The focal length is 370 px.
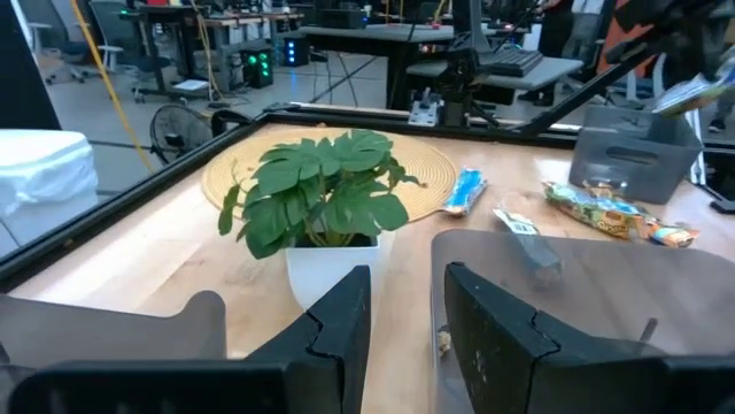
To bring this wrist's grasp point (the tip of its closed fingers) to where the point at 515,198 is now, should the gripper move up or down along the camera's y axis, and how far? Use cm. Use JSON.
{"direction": "up", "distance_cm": 3.5}

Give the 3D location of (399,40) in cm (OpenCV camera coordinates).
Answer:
(8.1, -47.9, 104.6)

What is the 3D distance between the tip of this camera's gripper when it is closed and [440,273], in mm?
153

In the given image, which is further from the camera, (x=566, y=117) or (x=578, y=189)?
(x=566, y=117)

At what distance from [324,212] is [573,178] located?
415mm

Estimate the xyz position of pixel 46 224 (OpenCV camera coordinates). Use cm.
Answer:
(-110.1, 4.8, 125.0)

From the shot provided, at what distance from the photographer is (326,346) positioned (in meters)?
0.06

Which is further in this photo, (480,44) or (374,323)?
(480,44)

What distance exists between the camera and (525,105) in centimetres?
94.4

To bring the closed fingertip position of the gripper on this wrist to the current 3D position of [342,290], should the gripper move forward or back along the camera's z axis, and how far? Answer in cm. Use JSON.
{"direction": "back", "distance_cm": 2.3}

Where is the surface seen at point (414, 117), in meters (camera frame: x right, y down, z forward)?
(0.086, -0.184, 0.739)

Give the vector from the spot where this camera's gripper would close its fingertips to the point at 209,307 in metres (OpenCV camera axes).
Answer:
(-0.095, 0.032, 0.085)

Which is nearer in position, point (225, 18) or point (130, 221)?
point (130, 221)

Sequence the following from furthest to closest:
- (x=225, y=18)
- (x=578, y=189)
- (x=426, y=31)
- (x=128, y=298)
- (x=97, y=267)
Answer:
(x=225, y=18) → (x=426, y=31) → (x=578, y=189) → (x=97, y=267) → (x=128, y=298)

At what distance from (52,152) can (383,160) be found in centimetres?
142.3

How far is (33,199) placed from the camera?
116.8cm

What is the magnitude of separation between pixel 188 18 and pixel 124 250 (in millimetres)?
4345

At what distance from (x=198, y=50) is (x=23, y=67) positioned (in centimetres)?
254.3

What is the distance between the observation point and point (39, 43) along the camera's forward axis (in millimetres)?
4065

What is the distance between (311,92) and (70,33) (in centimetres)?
287.5

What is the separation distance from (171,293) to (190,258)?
0.163 feet

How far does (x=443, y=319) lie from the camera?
0.922 ft

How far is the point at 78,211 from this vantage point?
51.87 inches

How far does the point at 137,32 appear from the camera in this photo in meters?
3.67

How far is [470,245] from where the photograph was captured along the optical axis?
0.840 ft

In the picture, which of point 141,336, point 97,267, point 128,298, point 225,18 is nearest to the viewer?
point 141,336

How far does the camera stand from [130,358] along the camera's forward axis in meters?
0.22
